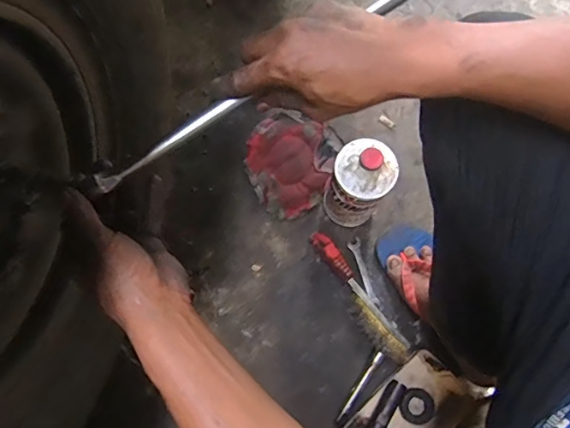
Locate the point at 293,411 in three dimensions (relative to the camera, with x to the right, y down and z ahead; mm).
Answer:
(13, 294, 734)

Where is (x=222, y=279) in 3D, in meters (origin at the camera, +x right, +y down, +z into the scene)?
(-0.102, 0.106, 0.794)

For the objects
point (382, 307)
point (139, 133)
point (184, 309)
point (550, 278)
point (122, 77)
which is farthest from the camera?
point (382, 307)

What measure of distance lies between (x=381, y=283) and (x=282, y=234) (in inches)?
7.13

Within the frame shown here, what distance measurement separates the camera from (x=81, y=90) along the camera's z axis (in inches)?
19.52

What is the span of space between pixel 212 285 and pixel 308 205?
0.665ft

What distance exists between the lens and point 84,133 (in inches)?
20.80

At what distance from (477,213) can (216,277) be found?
0.465 meters

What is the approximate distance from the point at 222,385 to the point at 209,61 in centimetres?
69.3

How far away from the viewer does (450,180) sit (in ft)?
1.461

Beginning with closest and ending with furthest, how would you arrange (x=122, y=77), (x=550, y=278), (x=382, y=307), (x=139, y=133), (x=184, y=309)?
(x=184, y=309) → (x=550, y=278) → (x=122, y=77) → (x=139, y=133) → (x=382, y=307)

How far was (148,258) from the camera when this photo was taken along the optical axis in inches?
14.70

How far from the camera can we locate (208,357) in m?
0.353

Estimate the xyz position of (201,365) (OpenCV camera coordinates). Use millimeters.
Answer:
(-59, 107, 347)

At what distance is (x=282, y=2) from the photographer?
3.063 feet

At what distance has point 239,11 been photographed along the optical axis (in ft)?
3.032

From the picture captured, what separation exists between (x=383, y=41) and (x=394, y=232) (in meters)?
0.495

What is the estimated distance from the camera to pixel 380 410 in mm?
740

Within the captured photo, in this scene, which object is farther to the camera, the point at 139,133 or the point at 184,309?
the point at 139,133

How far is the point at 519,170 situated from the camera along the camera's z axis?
1.355 ft

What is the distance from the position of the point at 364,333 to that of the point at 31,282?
46.9 cm

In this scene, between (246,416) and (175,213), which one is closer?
(246,416)

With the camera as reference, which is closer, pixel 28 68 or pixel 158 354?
pixel 158 354
